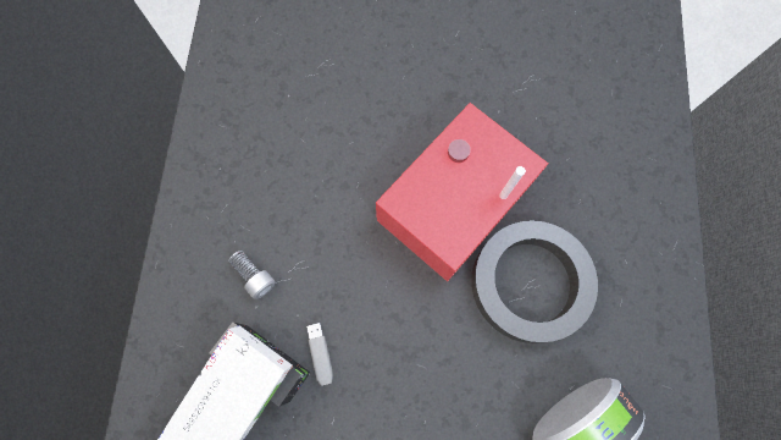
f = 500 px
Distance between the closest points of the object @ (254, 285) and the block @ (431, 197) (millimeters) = 112
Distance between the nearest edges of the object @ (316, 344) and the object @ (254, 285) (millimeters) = 49
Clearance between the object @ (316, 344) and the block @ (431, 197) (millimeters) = 108
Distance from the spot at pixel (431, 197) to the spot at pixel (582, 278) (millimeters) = 156
